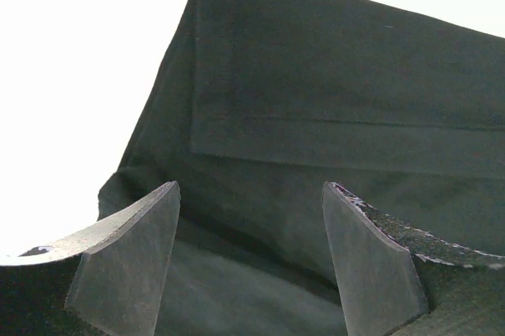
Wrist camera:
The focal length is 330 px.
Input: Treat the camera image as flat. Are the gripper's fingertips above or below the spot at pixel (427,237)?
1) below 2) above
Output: 2
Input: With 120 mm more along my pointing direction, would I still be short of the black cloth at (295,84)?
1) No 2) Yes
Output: 1
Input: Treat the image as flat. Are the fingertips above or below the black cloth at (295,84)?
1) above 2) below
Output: 2
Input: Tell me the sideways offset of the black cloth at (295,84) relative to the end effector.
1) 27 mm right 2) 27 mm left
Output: 1
